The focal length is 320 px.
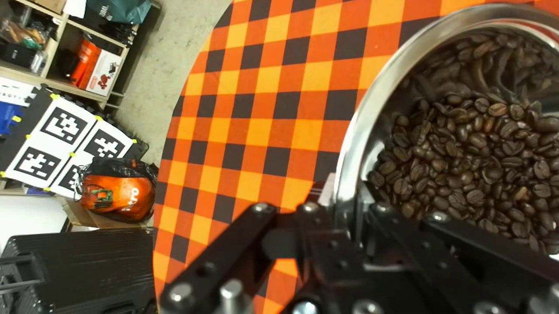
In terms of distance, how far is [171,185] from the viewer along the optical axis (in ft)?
1.936

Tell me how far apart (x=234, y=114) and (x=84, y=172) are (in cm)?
173.3

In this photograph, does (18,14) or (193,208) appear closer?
(193,208)

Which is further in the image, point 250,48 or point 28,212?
point 28,212

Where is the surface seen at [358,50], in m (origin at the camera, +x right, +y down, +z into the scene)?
(0.100, -0.136, 0.407)

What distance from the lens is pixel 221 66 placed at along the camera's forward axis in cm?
55.5

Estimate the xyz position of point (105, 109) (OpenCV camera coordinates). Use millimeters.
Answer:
(-1268, -349, 2331)

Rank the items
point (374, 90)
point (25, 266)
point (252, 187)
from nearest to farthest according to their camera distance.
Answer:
point (374, 90)
point (252, 187)
point (25, 266)

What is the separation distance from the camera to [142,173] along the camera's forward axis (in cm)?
192.8

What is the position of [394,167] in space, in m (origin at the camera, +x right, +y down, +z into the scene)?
(0.071, 0.006, 0.200)

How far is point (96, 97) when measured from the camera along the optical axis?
2.166 meters

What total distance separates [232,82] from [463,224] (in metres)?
0.464

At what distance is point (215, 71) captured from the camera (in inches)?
22.12

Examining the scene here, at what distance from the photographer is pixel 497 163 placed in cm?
20.6

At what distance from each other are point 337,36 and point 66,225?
2008 millimetres

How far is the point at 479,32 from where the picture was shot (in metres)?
0.162

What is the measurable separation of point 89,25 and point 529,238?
244.4 cm

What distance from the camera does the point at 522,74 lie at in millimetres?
188

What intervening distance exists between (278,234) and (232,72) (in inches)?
18.30

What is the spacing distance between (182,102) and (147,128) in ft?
5.640

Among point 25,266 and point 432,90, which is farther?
point 25,266

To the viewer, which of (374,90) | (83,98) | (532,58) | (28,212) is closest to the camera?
(374,90)

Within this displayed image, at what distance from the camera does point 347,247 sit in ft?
0.314
